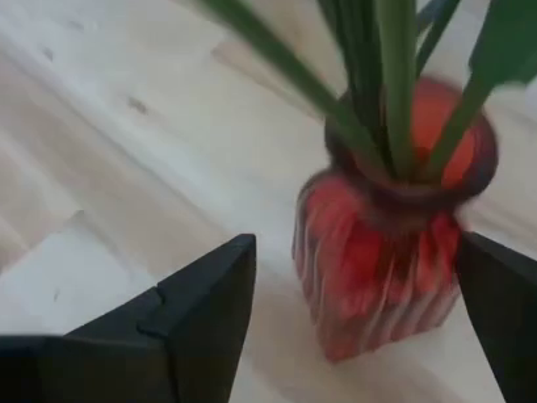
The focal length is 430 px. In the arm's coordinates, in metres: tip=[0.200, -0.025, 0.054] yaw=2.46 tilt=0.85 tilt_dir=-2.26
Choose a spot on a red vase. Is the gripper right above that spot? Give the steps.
Red vase: pixel (377, 227)
Where the gripper would land: (354, 261)
Gap right in the image ≈ 0.006 m
Gap up in the image ≈ 0.006 m
Image right, in the arm's axes = (cos(yaw), sin(yaw)) = (cos(2.46), sin(2.46)) = (-0.777, 0.630)
Image up, in the arm's axes = (-sin(yaw), cos(yaw)) = (-0.630, -0.777)
Move = gap right * image right + gap up * image up = 0.006 * (-0.777, 0.630) + 0.006 * (-0.630, -0.777) = (-0.008, -0.001) m
Target = tip + move = (0.200, -0.025) + (-0.008, -0.001) = (0.192, -0.026) m
Length of the move = sqrt((-0.008)^2 + (-0.001)^2) = 0.008 m
Lined up (within 0.02 m)? 0.008 < 0.02, so yes
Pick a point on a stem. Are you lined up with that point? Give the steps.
Stem: pixel (477, 92)
Where the gripper would land: (354, 261)
Gap right in the image ≈ 0.018 m
Gap up in the image ≈ 0.014 m
Image right, in the arm's axes = (cos(yaw), sin(yaw)) = (cos(2.46), sin(2.46)) = (-0.777, 0.630)
Image up, in the arm's axes = (-sin(yaw), cos(yaw)) = (-0.630, -0.777)
Move = gap right * image right + gap up * image up = 0.018 * (-0.777, 0.630) + 0.014 * (-0.630, -0.777) = (-0.023, 0.000) m
Target = tip + move = (0.200, -0.025) + (-0.023, 0.000) = (0.177, -0.025) m
Length of the move = sqrt((-0.023)^2 + 0.000^2) = 0.023 m
Lined up (within 0.02 m)? 0.023 >= 0.02, so no
